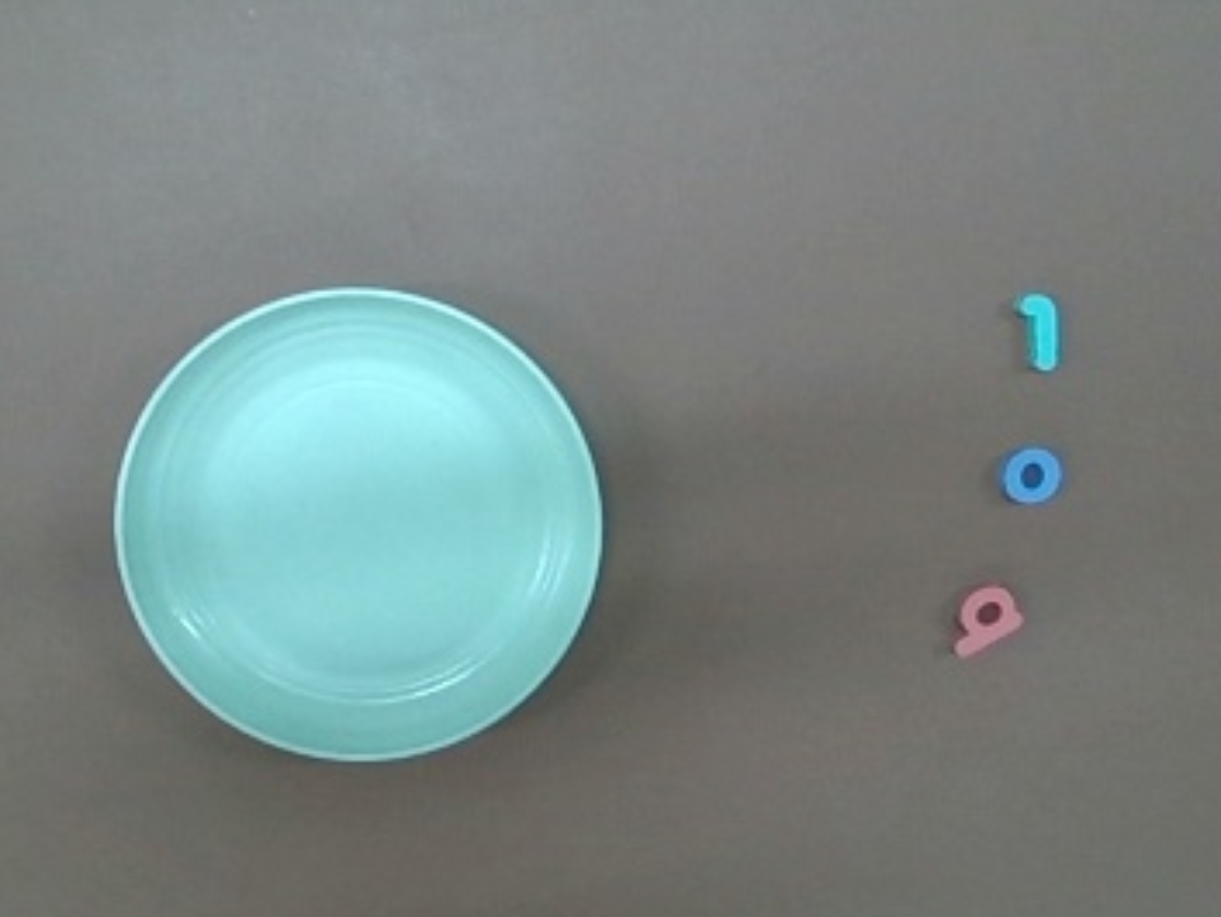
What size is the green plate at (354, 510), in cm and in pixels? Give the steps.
Actual span ≈ 19.7 cm
Edge pixels: (119, 525), (600, 525)
Apparent span = 600 − 119 = 481 px
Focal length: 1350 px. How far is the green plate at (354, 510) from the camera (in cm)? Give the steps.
Depth = focal length × actual span ÷ apparent span = 1350 × 19.7 ÷ 481 = 55.3 cm
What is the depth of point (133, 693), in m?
0.58
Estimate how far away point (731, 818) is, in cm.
60.4
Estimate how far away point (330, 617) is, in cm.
57.4
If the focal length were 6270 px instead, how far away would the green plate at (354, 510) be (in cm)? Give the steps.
Depth = focal length × actual span ÷ apparent span = 6270 × 19.7 ÷ 481 = 256.8 cm
